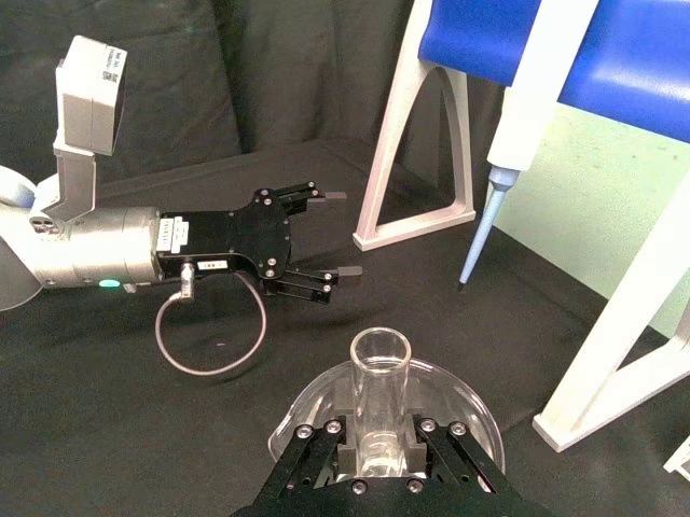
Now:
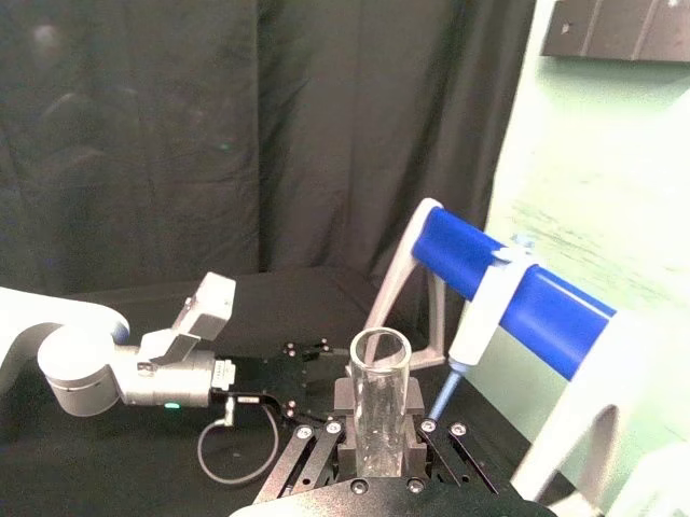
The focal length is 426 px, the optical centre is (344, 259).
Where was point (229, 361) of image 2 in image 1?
[179, 218]
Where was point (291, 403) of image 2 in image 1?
[271, 261]
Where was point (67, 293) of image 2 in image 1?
hidden
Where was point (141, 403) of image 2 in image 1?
[64, 283]
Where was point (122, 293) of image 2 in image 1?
hidden
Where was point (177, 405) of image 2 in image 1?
[116, 282]
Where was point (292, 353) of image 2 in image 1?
[268, 202]
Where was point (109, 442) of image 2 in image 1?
[61, 347]
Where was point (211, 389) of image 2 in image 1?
[157, 254]
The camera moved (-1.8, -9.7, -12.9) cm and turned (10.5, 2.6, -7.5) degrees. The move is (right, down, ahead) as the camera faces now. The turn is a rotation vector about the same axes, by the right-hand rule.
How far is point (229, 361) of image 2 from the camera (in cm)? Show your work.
In image 1: (179, 218)
Lens distortion: small
With the camera's turn undone = (179, 218) rotated by (-10.5, -2.6, 7.5) degrees = (159, 273)
Parallax in y = 273 − 361 = -88 px
Pixels from centre = 273 − 259 = 14 px
Depth = (focal length × move down − pixels from centre × move ahead) / parallax = (426 × (-9.7) − 14 × (-12.9)) / (-88) = (-4132.2 − (-180.6)) / (-88) = -3951.6 / (-88) = 44.9 cm
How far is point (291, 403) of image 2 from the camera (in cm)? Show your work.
In image 1: (271, 261)
Lens distortion: small
With the camera's turn undone = (271, 261) rotated by (-10.5, -2.6, 7.5) degrees = (245, 329)
Parallax in y = 329 − 403 = -74 px
Pixels from centre = 329 − 259 = 70 px
Depth = (focal length × move down − pixels from centre × move ahead) / parallax = (426 × (-9.7) − 70 × (-12.9)) / (-74) = (-4132.2 − (-903)) / (-74) = -3229.2 / (-74) = 43.6 cm
